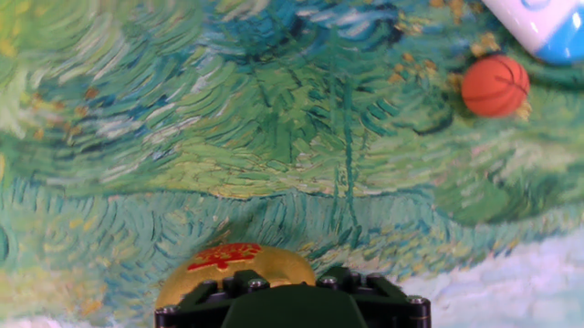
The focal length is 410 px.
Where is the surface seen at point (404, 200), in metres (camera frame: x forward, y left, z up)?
(0.443, -0.117, -0.033)

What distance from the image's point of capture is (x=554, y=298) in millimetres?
451

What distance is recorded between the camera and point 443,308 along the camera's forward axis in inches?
17.76

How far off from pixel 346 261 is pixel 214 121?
0.206m

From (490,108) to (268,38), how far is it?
0.231 metres

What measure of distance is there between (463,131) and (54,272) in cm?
46.1

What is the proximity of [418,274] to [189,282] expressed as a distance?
0.245 m

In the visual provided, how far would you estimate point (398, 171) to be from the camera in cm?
44.1

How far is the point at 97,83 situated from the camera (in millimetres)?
432

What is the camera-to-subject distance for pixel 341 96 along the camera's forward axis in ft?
1.432

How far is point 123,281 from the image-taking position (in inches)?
17.49

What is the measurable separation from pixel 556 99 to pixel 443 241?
0.191 meters

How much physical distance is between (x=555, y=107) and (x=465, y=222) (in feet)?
0.503

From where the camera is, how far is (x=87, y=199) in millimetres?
439

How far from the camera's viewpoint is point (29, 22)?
42.7 cm

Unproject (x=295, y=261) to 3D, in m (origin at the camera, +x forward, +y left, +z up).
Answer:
(0.382, 0.000, -0.085)

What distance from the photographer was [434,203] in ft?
1.453

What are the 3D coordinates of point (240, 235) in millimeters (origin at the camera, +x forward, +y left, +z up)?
(443, 59, -71)
